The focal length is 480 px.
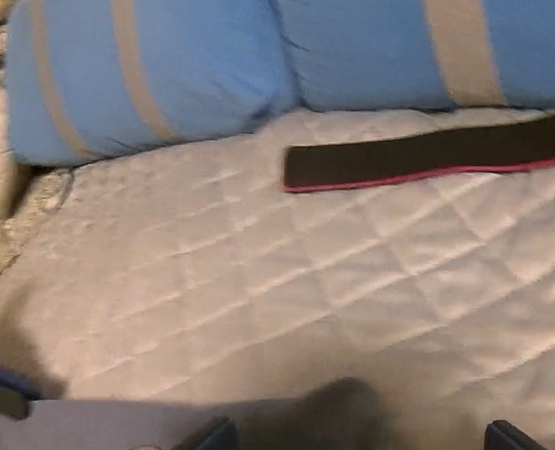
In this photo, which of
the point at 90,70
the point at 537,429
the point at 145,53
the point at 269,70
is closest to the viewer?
the point at 537,429

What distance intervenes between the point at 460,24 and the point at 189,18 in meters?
0.29

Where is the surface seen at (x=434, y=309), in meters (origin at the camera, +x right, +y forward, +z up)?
(0.077, 0.225, -0.041)

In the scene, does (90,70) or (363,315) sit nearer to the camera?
(363,315)

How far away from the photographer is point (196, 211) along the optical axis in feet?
1.36

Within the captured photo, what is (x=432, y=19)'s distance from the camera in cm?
32.2

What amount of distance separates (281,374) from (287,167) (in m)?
0.20

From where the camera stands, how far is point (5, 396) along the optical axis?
0.27 meters

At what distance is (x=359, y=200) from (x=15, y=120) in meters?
0.69

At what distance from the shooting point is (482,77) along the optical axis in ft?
1.05

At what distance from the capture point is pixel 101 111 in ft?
2.06

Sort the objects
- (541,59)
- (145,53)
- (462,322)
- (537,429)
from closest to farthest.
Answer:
(537,429) < (462,322) < (541,59) < (145,53)

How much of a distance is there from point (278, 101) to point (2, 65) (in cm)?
66.8

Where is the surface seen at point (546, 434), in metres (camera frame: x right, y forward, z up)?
(0.097, 0.142, -0.075)

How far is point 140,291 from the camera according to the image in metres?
0.36

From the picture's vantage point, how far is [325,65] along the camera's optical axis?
16.31 inches

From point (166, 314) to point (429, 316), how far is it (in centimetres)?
19.1

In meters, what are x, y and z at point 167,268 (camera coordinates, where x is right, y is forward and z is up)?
(-0.087, 0.371, -0.032)

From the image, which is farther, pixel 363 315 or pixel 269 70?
pixel 269 70

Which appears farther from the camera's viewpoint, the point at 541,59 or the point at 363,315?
the point at 541,59

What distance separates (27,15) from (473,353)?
0.80 m

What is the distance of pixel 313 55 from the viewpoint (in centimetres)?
41.7

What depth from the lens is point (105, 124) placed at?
639 mm
